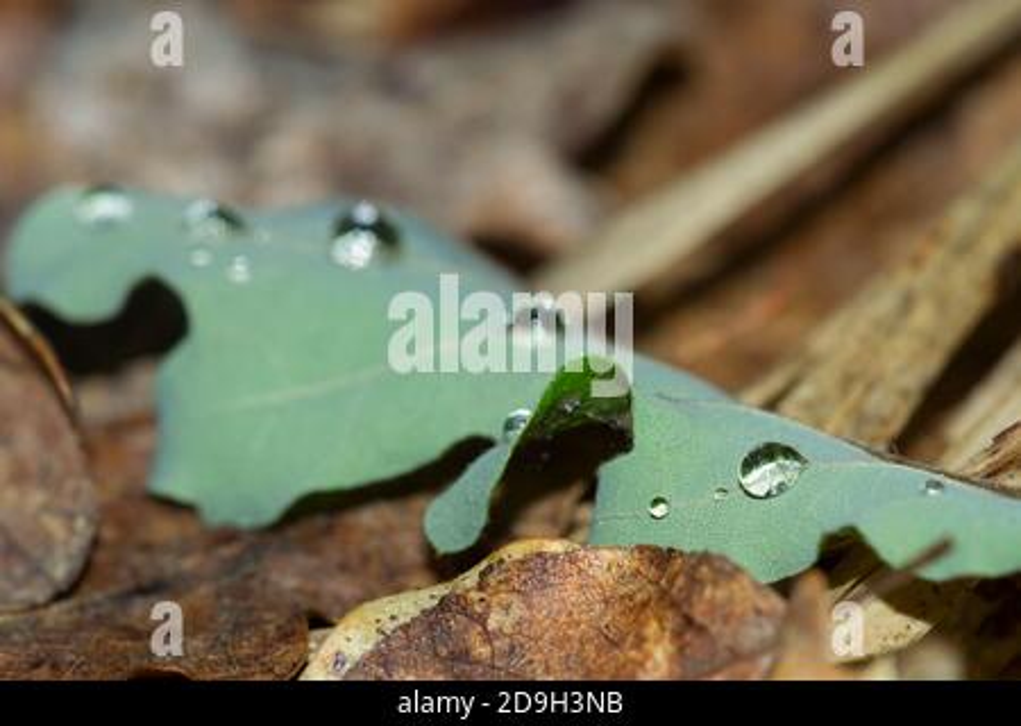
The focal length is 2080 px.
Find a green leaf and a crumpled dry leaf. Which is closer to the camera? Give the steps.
Green leaf: at (273, 339), depth: about 16.3 cm
Crumpled dry leaf: at (563, 622), depth: about 12.9 cm
Compare the depths: 12.9 < 16.3
Closer to the camera: crumpled dry leaf
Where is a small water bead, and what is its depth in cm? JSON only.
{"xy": [770, 470], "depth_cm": 13.7}
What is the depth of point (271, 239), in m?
0.173
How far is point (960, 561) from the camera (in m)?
0.123
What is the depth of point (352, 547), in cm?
15.5
